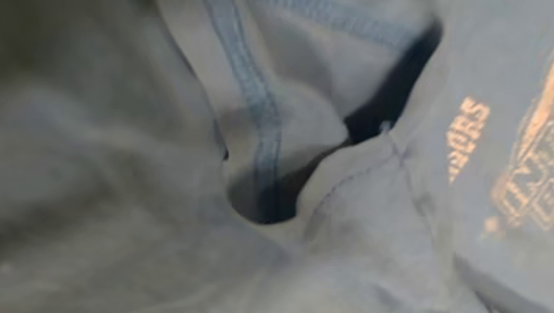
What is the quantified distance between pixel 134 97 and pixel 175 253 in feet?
0.158

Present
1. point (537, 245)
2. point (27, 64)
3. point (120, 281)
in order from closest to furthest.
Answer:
point (27, 64), point (120, 281), point (537, 245)

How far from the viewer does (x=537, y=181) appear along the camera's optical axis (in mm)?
175

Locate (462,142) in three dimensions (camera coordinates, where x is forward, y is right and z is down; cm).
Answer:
(16.1, 6.1, -0.5)

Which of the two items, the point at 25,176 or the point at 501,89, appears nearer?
the point at 25,176

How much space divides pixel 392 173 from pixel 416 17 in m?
0.048

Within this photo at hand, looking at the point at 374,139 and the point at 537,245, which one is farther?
the point at 537,245

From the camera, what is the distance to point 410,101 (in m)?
0.151

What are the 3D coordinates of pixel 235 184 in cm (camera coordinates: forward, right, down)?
(14.9, -1.2, 0.8)

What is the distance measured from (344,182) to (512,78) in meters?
0.063

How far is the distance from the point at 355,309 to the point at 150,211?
0.269 feet

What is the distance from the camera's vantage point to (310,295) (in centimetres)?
17.1

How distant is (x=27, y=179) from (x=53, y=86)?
0.026 m

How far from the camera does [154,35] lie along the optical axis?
128 mm

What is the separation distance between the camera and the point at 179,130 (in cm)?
13.9

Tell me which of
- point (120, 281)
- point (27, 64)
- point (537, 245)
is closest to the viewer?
point (27, 64)

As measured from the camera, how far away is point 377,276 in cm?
17.5

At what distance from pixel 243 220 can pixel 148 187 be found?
0.029 meters

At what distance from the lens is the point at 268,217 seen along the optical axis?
15.6 cm

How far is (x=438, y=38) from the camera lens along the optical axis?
0.145 meters

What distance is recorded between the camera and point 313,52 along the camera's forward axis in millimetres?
139

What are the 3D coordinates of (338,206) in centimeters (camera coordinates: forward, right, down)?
(16.0, 2.0, 1.6)

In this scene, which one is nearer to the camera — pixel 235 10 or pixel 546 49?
pixel 235 10
